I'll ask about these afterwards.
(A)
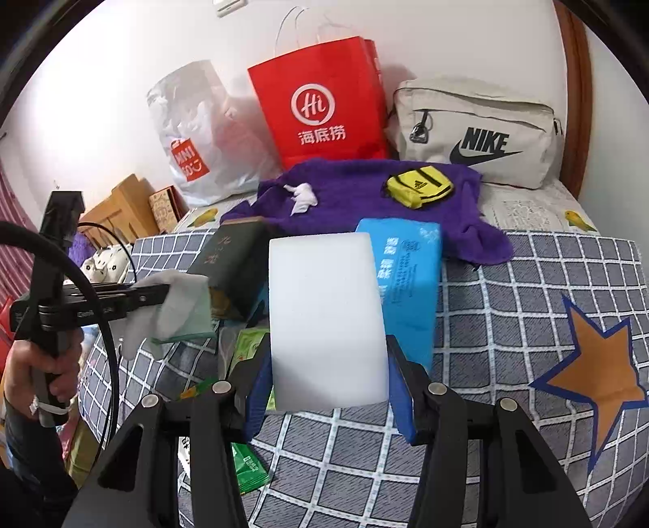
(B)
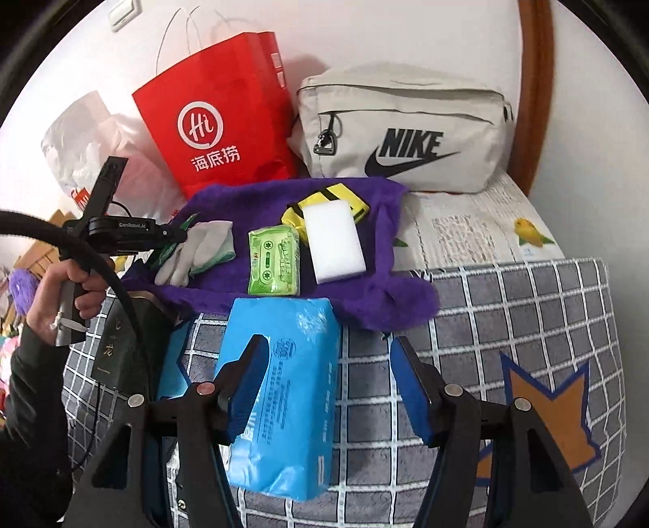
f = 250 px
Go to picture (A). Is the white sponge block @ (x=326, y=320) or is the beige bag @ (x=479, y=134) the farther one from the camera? The beige bag.
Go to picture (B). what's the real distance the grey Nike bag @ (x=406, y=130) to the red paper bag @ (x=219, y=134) 27.1cm.
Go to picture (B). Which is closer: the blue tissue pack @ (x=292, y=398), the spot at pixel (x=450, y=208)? The blue tissue pack @ (x=292, y=398).
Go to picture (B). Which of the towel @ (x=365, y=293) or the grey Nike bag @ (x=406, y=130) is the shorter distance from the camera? The towel.
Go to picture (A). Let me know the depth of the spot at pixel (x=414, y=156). 39.0cm.
